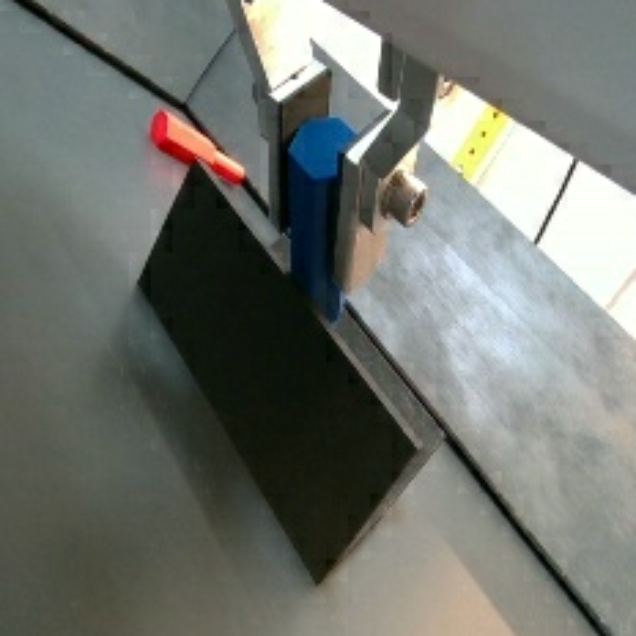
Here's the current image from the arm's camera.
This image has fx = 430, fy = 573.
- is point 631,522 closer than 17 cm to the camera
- no
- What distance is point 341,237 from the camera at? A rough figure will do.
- 12 cm
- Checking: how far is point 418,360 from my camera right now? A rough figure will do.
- 37 cm
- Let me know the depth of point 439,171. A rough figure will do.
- 48 cm
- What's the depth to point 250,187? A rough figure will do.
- 44 cm
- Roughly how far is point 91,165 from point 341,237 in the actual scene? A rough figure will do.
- 17 cm
